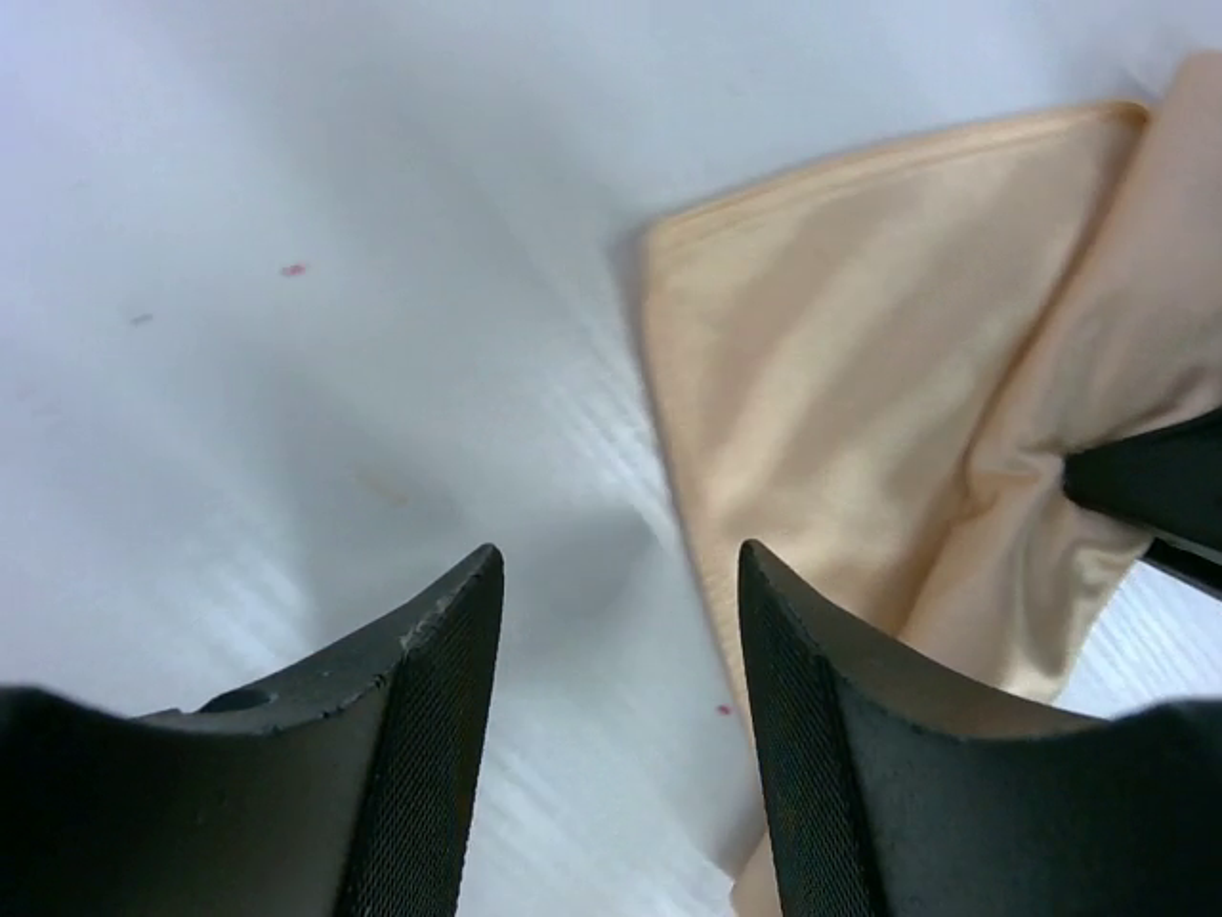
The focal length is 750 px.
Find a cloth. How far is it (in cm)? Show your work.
Location: (888, 333)
Edge pixels: (909, 142), (1063, 679)
Size in the image = sqrt((1063 - 909)^2 + (679 - 142)^2) = 559 px
Real size ≈ 13.8 cm
Depth = focal length * real size / size in the image = 750 * 13.8 / 559 = 18.5 cm
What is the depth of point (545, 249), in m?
0.16
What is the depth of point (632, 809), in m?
0.18
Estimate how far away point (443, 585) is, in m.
0.12
